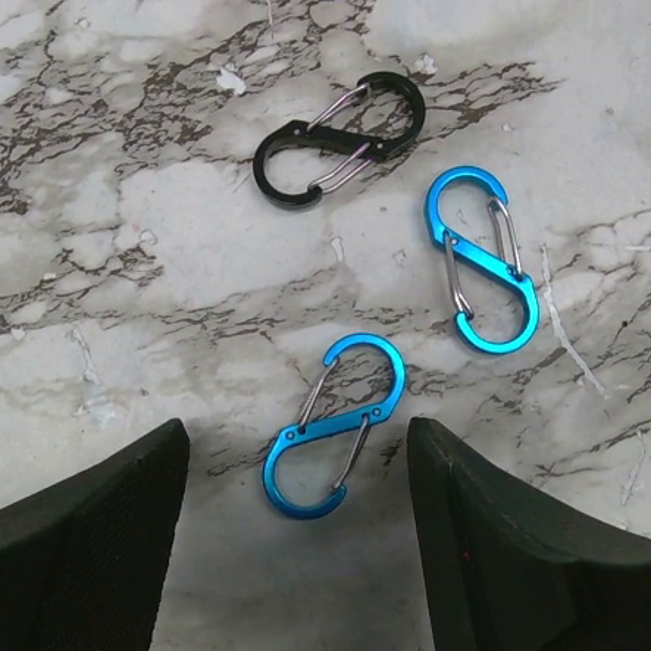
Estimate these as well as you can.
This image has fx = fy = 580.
sideways move needed to align with the small blue metal S-shaped clip at (334, 426)? A rough figure will do. Answer: Right: 1 centimetre
